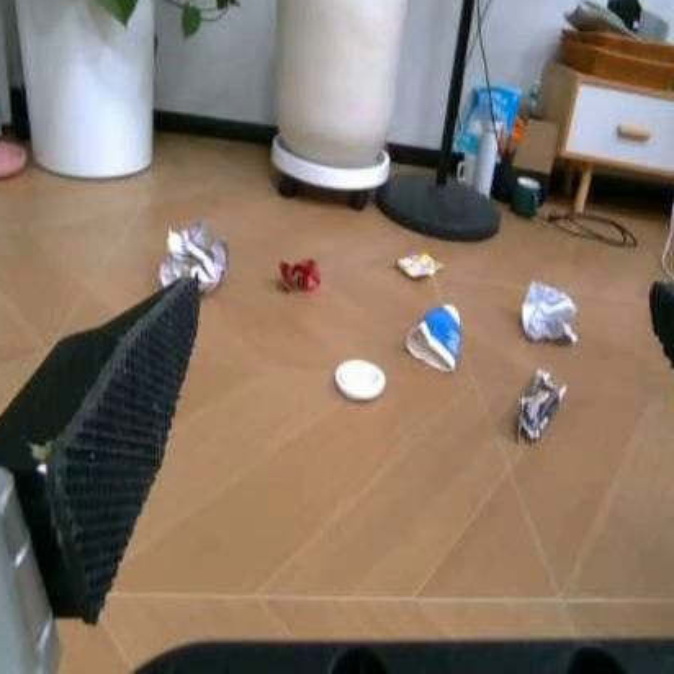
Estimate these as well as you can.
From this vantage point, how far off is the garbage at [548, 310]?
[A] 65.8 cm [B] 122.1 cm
B
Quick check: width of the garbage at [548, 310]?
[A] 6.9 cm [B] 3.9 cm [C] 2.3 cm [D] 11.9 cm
D
